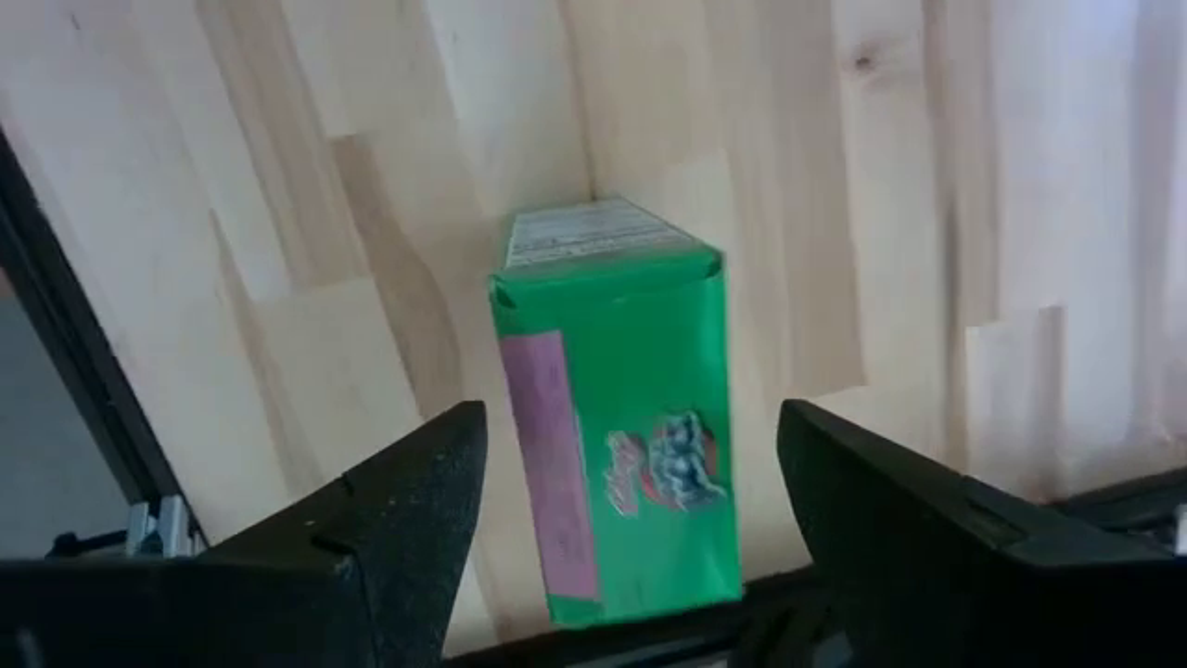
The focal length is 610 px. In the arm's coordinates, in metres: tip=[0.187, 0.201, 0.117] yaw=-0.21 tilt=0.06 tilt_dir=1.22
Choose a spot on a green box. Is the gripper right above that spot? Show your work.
Green box: at (607, 284)
Where the gripper would land: (648, 434)
Offset right in the picture ≈ -0.007 m
Offset up in the picture ≈ 0.028 m
Picture right, in the arm's axes = (cos(yaw), sin(yaw)) = (cos(-0.21), sin(-0.21)) = (0.978, -0.208)
Picture up, in the arm's axes = (-sin(yaw), cos(yaw)) = (0.208, 0.978)
Move = offset right * picture right + offset up * picture up = -0.007 * (0.978, -0.208) + 0.028 * (0.208, 0.978) = (-0.001, 0.029) m
Target = tip + move = (0.187, 0.201) + (-0.001, 0.029) = (0.186, 0.230) m
Length of the move = sqrt((-0.001)^2 + 0.029^2) = 0.029 m
Lined up (within 0.02 m)? 0.029 >= 0.02, so no
